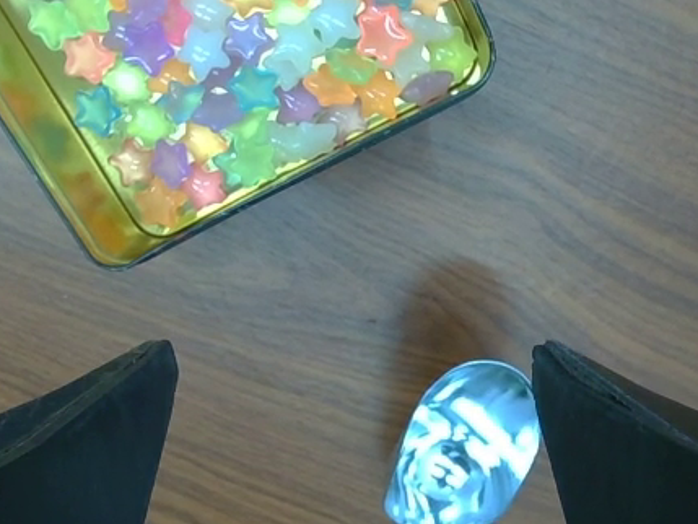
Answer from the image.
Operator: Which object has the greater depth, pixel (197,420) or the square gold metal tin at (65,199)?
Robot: Pixel (197,420).
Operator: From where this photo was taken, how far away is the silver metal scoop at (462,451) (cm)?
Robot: 25.9 centimeters.
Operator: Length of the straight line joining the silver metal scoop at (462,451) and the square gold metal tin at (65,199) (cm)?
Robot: 18.5 centimeters.
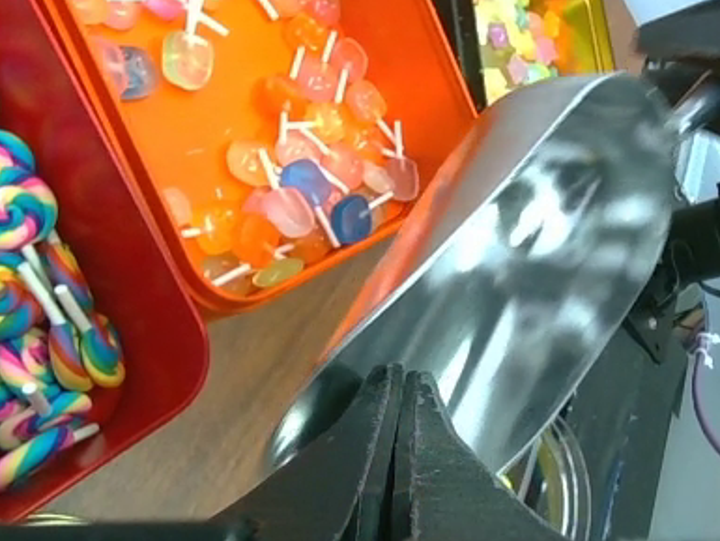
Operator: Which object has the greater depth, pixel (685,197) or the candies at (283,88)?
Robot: Pixel (685,197).
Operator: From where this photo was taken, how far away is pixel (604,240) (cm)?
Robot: 16.6 centimeters.
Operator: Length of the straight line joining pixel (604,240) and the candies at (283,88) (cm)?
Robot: 20.5 centimeters.
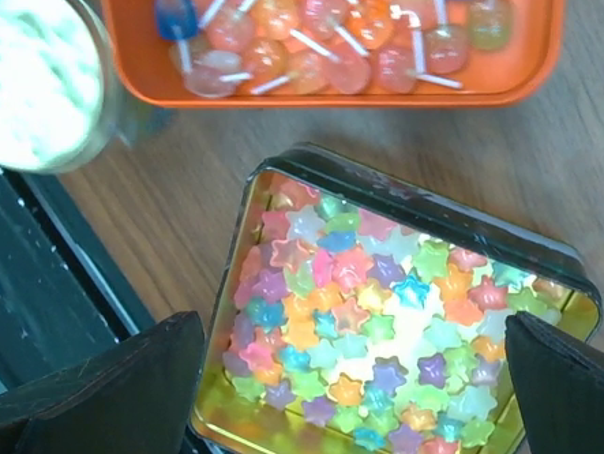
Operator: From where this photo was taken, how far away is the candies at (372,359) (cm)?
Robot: 31.3 centimeters.
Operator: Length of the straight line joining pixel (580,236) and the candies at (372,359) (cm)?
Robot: 13.5 centimeters.
